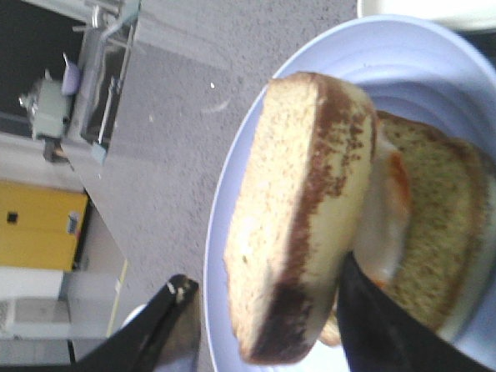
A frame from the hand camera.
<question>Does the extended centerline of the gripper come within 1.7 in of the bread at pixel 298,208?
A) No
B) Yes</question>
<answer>B)</answer>
